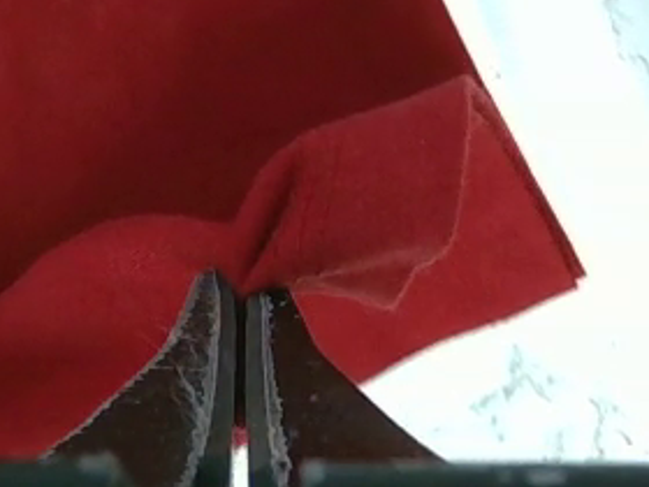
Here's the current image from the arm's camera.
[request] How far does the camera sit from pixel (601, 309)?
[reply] About 263 millimetres from the camera.
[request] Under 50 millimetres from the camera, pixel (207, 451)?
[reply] No.
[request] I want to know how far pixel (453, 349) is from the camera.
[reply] 266 millimetres.
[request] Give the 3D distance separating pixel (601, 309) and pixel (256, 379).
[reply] It comes to 181 millimetres.
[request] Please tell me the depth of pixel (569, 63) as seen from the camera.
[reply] It's 234 millimetres away.
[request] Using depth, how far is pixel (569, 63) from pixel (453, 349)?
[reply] Roughly 86 millimetres in a straight line.
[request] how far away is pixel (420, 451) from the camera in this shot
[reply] Pixel (420, 451) sits about 85 millimetres away.
